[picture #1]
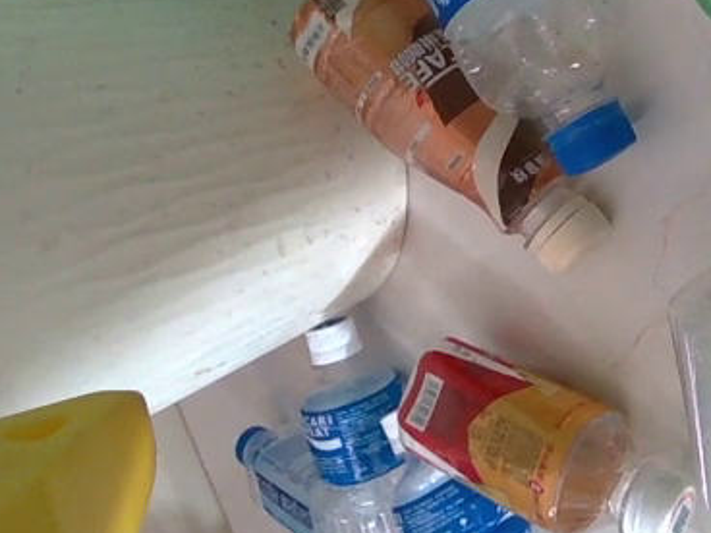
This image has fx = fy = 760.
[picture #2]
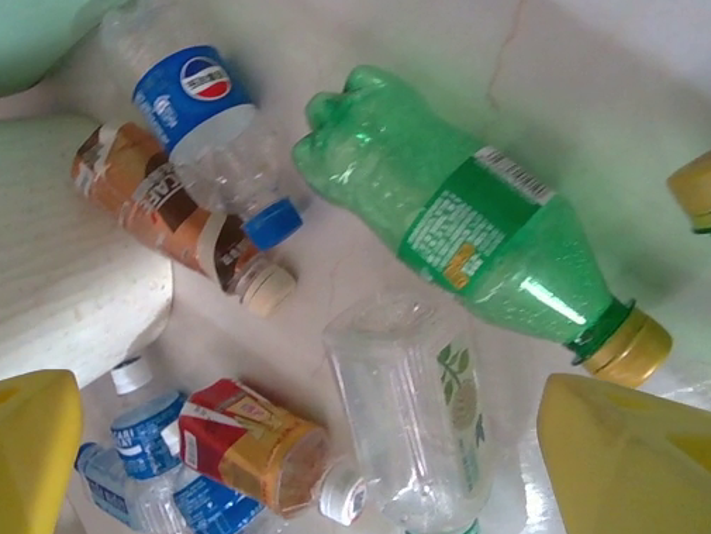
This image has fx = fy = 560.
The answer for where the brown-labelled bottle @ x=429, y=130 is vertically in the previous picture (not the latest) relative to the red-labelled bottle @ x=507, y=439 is up.
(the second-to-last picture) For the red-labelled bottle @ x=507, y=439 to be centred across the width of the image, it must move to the left.
